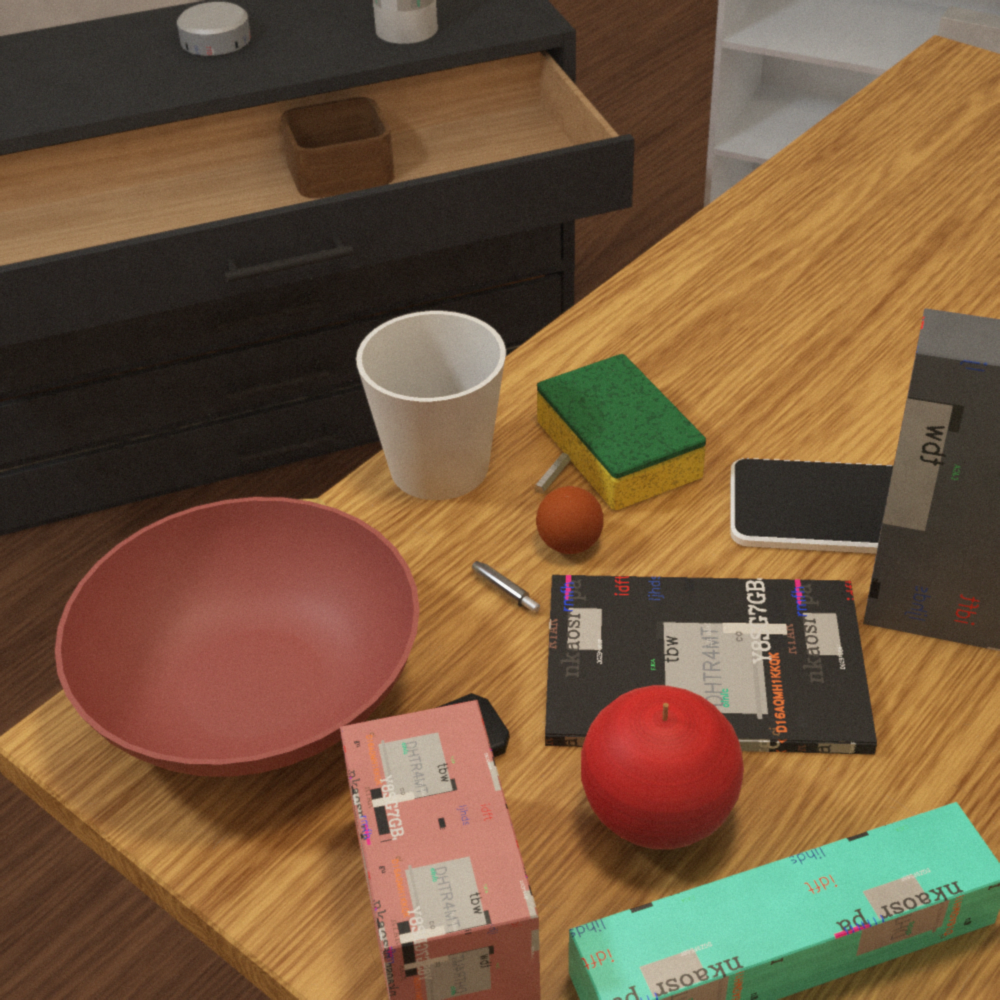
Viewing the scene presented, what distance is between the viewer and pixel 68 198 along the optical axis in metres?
1.783

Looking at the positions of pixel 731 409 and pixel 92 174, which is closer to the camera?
pixel 731 409

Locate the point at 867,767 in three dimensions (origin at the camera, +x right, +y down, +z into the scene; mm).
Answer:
(188, 137, 767)

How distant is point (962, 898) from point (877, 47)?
1.519m

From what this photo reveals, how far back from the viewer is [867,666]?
2.681 ft

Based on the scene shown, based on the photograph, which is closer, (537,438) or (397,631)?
(397,631)

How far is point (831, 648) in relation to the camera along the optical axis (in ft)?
2.676

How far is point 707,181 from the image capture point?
2.122 meters

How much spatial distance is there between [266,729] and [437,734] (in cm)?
13.4

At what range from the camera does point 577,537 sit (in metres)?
0.864

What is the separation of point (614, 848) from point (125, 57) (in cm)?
139.0

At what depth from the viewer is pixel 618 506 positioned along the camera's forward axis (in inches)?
35.84

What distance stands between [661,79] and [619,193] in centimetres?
131.2

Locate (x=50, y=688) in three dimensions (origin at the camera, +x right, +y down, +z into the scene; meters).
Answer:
(-0.546, 0.229, 1.822)

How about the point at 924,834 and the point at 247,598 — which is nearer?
the point at 924,834

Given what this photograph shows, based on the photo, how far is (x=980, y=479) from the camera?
2.458ft

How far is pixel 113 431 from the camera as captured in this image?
6.444 feet
